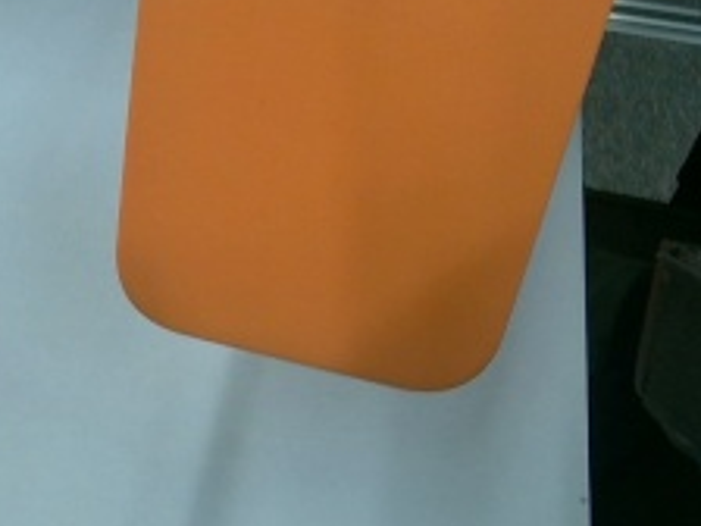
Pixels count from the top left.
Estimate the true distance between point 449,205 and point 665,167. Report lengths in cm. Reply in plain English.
Taking depth into account, point 449,205 and point 665,167 are 116.5 cm apart.
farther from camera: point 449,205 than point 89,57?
Nope.
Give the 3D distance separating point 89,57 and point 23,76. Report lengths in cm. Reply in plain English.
A straight line from point 89,57 to point 23,76 would be 2.7 cm long.
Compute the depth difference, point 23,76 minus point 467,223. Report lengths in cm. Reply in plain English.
The depth of point 23,76 minus the depth of point 467,223 comes out to 13.9 cm.
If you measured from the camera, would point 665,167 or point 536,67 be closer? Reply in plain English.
The nearer to the camera, of point 665,167 and point 536,67, is point 536,67.
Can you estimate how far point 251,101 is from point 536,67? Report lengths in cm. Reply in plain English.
Measured point to point, point 536,67 and point 251,101 are 4.0 cm apart.
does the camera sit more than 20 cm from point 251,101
Nope.
